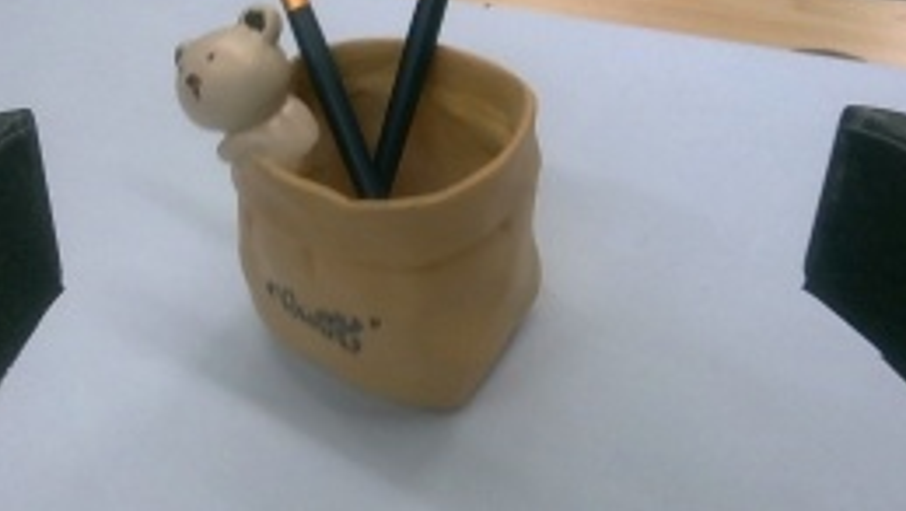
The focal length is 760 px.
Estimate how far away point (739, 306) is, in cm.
22.1
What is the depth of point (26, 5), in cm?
47.2
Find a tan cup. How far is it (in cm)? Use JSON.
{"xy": [397, 281], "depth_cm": 17.5}
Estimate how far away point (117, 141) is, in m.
0.34
